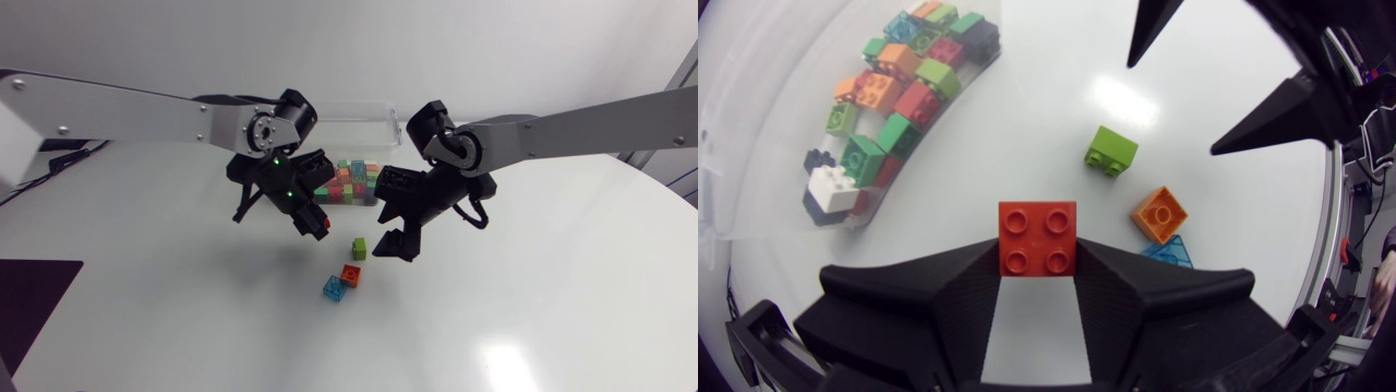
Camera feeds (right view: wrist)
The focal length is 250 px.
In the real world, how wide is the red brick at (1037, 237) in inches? I'd estimate 1.2 inches.
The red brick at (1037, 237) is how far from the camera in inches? It's about 3.7 inches away.
